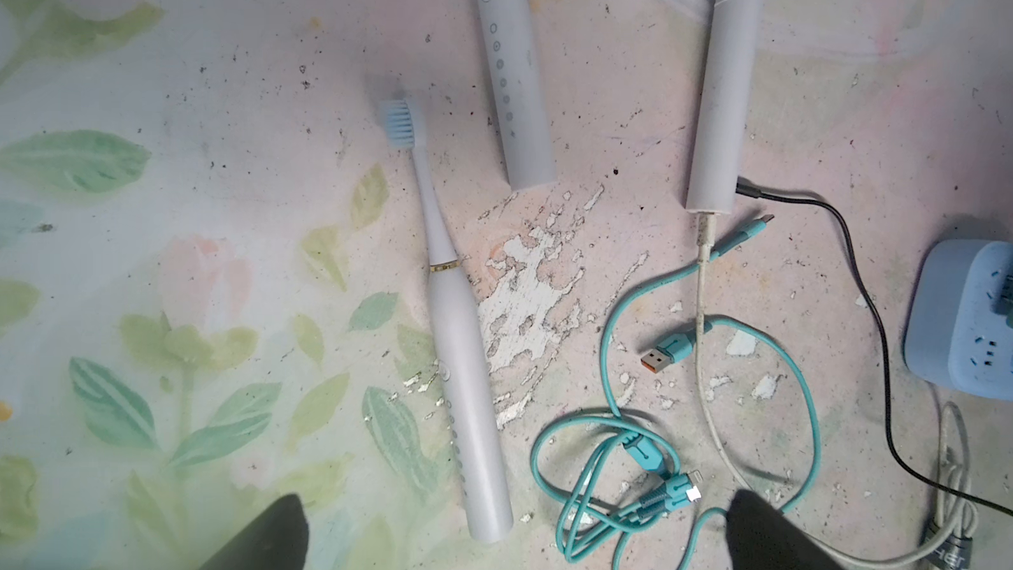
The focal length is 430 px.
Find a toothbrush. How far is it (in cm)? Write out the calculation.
Position in the image: (450, 296)
Endpoints: (406, 100), (498, 540)
Size in pixels = sqrt((498 - 406)^2 + (540 - 100)^2) = 450 px
Physical size ≈ 20.9 cm
Distance = focal length * physical size / size in pixels = 430 * 20.9 / 450 = 20.0 cm
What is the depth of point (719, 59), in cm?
23.2
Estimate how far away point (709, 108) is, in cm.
23.4
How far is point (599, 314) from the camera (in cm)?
24.6
